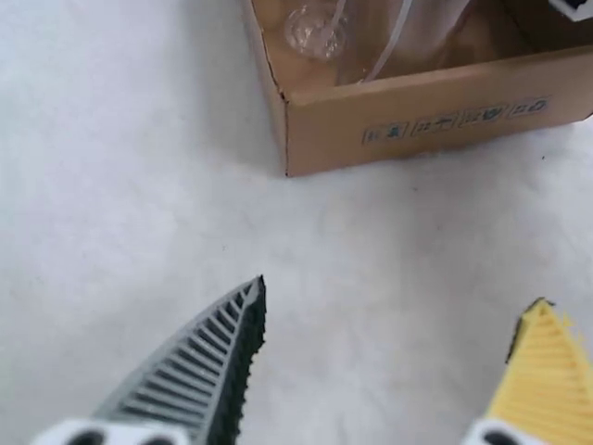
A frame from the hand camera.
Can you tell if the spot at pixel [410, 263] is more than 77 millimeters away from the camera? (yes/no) yes
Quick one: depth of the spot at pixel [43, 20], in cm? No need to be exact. approximately 22 centimeters
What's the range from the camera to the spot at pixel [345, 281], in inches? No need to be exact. approximately 7 inches
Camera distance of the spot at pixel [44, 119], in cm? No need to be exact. approximately 20 centimeters
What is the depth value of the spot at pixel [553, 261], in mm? approximately 179 millimeters
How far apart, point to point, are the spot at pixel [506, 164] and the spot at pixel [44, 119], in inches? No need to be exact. approximately 8 inches
